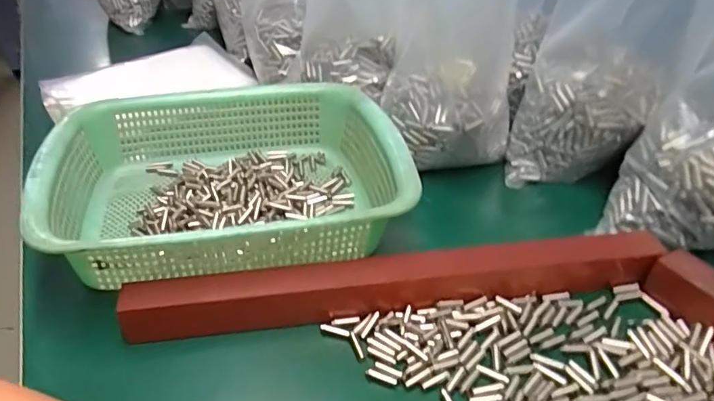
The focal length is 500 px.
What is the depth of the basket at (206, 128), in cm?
44.6
